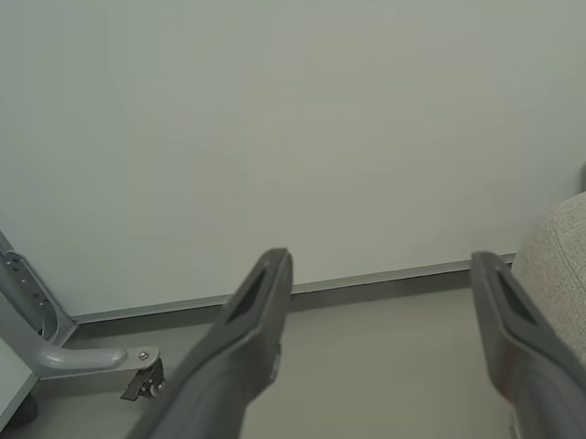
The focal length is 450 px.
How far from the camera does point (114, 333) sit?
97.1 cm

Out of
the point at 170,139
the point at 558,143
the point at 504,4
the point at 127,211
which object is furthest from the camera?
the point at 127,211

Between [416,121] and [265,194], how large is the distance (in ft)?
0.853

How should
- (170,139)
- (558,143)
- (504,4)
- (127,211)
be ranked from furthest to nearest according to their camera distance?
(127,211) > (170,139) > (558,143) > (504,4)

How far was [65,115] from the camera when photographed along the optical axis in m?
0.700

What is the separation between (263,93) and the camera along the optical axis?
2.093 ft

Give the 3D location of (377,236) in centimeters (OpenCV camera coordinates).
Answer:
(14.0, 3.0, 73.3)

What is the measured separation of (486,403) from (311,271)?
35.2 cm

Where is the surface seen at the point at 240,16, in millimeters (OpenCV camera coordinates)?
(-65, -259, 592)

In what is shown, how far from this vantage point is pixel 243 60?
0.620 meters

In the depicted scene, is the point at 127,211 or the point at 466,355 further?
the point at 127,211

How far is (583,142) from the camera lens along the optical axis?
0.596 m

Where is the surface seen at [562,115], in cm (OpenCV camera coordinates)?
(37.9, -14.7, 58.3)

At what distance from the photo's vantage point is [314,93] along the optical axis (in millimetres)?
628

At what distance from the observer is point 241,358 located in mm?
83

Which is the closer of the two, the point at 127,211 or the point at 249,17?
the point at 249,17

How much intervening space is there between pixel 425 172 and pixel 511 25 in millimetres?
230

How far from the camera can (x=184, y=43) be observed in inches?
24.43

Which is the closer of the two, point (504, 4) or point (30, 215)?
point (504, 4)

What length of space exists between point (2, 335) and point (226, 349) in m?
0.816

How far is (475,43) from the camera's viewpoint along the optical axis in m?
0.558

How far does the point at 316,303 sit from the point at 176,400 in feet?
2.662

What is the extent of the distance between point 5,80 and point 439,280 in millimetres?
755
